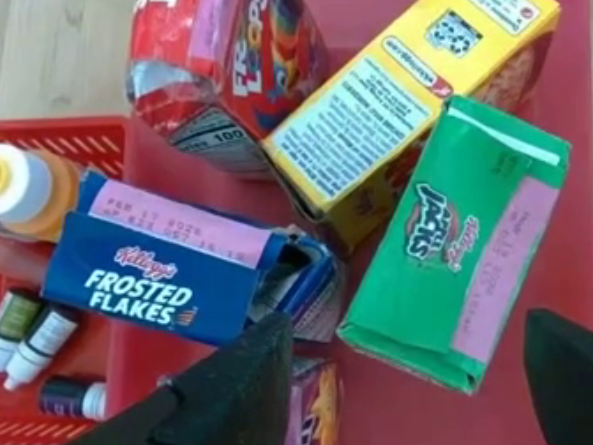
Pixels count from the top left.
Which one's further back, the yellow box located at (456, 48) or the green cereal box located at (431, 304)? The yellow box.
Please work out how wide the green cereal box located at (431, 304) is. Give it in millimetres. About 40 millimetres.
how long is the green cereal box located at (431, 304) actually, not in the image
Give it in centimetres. About 7.6 centimetres.
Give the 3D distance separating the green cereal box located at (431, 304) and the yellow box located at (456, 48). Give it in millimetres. About 107 millimetres.
